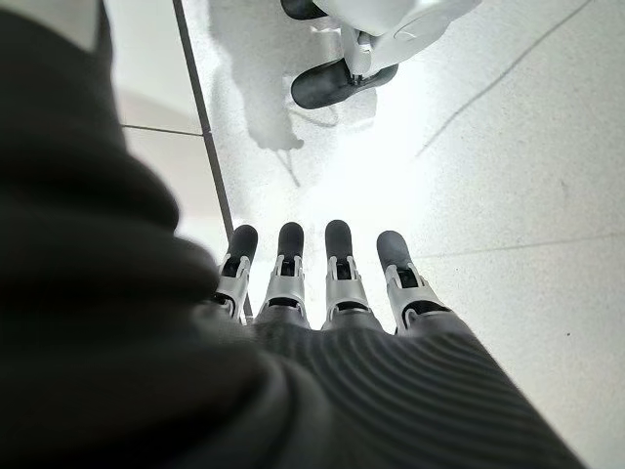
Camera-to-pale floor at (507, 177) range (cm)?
48.8 cm
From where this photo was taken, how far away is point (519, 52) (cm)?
44.5 cm
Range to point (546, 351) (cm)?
54.6 cm
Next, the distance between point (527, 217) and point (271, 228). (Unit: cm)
44.7 cm
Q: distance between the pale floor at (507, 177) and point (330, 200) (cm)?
29.6 cm
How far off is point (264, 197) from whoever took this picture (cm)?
54.3 cm
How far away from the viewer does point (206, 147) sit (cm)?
48.1 cm
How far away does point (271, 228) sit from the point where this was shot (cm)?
55.3 cm
